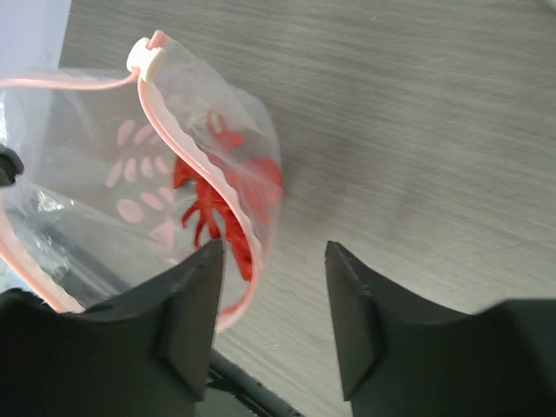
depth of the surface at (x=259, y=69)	40.8 centimeters
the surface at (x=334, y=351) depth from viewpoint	37.5 centimeters
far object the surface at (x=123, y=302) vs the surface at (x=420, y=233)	the surface at (x=420, y=233)
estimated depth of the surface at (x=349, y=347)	10.2 centimeters
